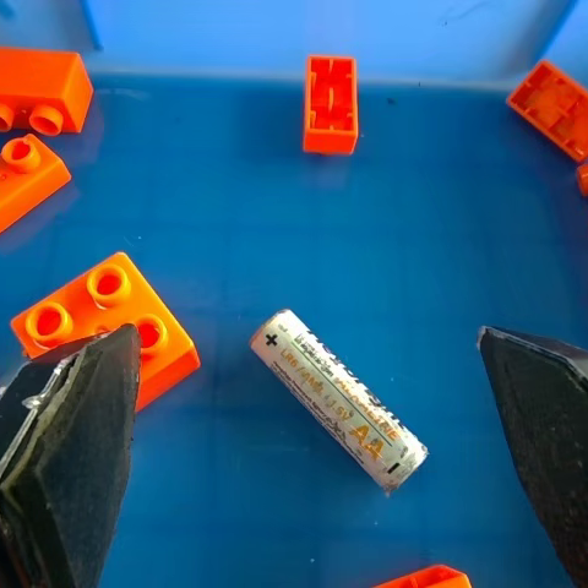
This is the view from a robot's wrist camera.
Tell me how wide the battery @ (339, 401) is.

1.4 cm

